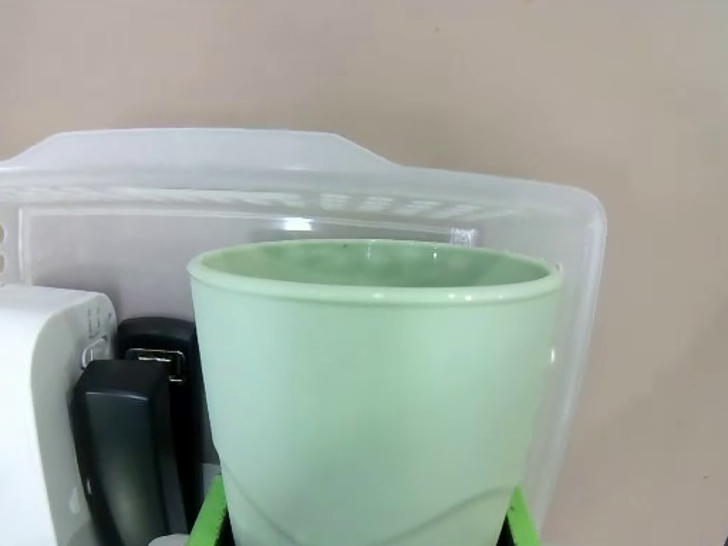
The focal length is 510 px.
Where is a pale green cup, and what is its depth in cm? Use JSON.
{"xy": [377, 368], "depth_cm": 7.4}
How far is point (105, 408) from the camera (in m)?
0.154
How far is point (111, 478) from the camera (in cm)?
16.2
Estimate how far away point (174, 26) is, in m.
0.171
